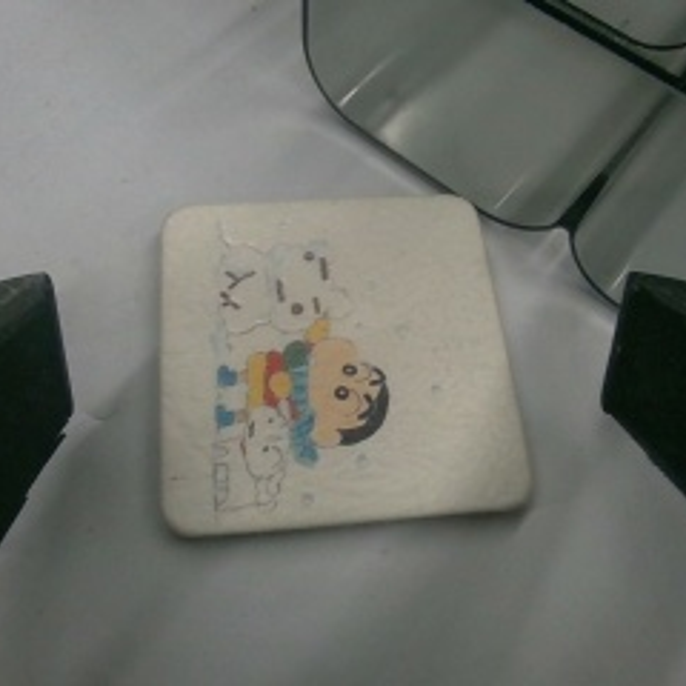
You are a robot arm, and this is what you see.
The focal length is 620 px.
I'm wondering whether the small square card is less wide than 0.09 m. Return JSON.

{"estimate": true}

